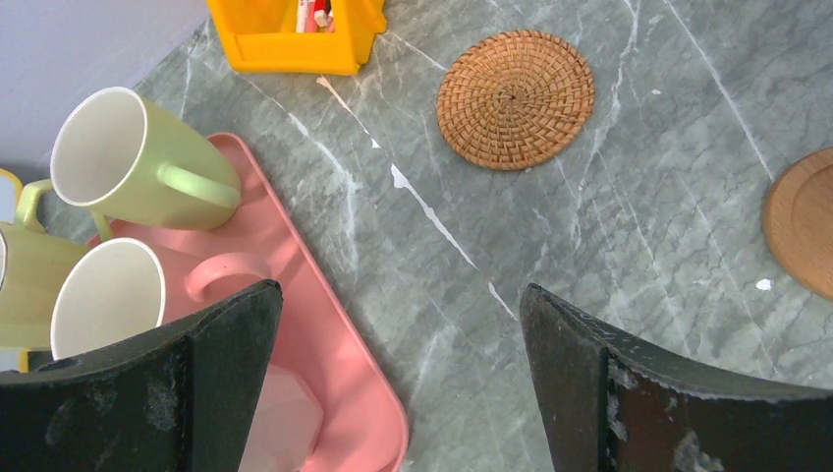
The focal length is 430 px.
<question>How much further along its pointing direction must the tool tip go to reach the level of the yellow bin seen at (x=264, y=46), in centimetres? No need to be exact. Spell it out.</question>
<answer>twenty-four centimetres</answer>
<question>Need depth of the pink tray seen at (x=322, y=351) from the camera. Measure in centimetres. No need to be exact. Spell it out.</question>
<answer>twenty-nine centimetres</answer>
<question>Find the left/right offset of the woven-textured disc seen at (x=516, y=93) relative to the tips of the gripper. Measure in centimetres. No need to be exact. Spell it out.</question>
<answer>right: seven centimetres</answer>
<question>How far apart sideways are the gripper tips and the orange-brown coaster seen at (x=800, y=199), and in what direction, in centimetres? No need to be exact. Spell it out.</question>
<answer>right: twenty-one centimetres</answer>
